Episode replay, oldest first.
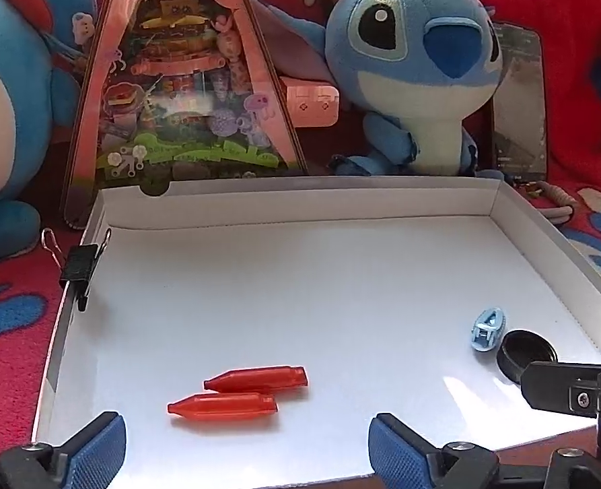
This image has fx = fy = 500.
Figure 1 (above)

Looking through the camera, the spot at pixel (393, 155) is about 14.5 in away.
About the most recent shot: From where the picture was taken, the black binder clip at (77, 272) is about 9.0 in away.
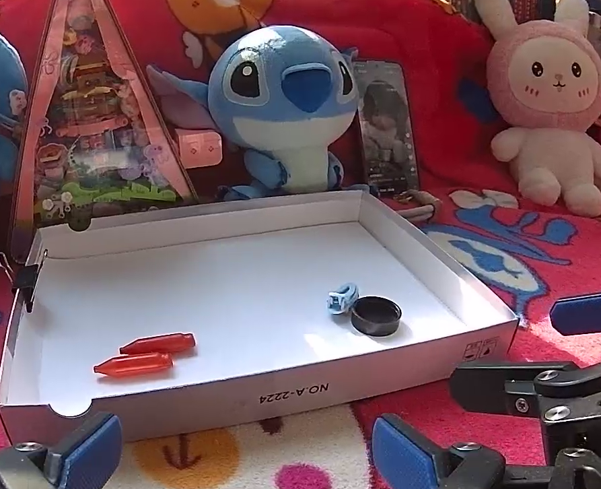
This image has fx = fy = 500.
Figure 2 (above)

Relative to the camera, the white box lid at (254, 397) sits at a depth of 9.4 in.
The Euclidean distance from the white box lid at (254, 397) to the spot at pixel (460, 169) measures 18.5 in.
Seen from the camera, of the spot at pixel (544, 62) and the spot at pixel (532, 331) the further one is the spot at pixel (544, 62).
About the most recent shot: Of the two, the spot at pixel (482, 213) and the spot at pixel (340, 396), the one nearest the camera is the spot at pixel (340, 396).
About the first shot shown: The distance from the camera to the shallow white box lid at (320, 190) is 13.6 in.
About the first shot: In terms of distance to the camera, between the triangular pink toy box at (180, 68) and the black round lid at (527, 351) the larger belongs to the triangular pink toy box.
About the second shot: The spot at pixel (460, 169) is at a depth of 24.1 in.
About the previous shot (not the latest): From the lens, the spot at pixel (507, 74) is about 17.5 in away.
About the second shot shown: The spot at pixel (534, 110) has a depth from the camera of 22.5 in.
